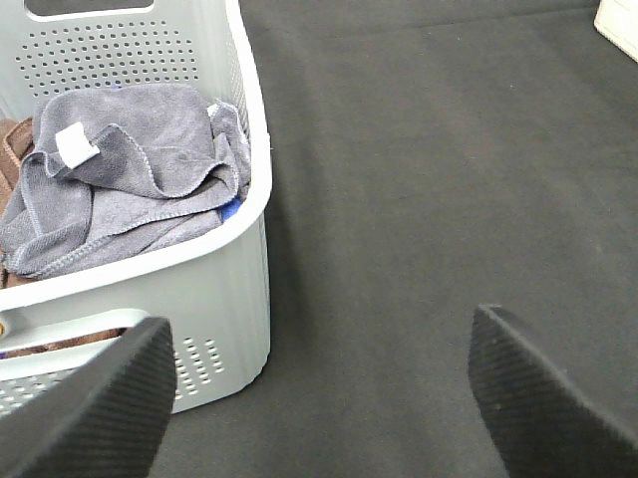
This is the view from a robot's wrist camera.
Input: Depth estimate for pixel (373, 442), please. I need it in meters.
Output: 0.341
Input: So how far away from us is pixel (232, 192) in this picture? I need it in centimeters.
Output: 40.2
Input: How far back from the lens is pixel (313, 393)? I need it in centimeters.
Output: 36.3
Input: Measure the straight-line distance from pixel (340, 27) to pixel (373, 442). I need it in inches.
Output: 22.6
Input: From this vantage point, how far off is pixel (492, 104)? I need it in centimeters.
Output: 59.8
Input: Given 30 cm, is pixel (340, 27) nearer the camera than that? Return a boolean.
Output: false
